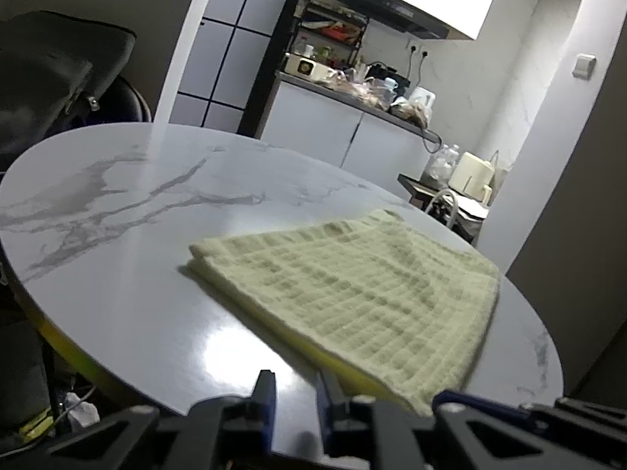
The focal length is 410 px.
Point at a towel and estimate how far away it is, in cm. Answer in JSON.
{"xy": [390, 308], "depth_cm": 26.8}
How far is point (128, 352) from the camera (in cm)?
16.3
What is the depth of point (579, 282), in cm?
127.9
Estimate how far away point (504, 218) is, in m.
1.27
